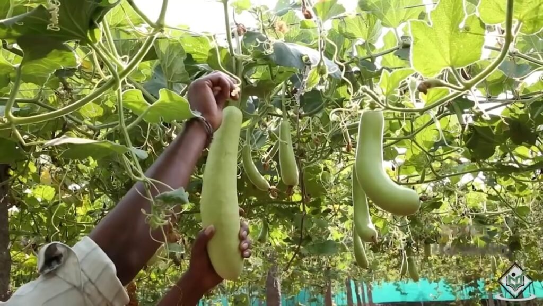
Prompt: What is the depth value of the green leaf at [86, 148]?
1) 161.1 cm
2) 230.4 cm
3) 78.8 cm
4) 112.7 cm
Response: 1

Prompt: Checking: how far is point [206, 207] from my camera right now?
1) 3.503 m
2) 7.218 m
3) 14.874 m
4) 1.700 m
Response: 4

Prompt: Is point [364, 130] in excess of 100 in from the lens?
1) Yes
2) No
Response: 2

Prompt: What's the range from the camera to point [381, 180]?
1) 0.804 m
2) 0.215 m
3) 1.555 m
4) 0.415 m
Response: 3

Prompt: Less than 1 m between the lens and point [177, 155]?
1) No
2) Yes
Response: 1

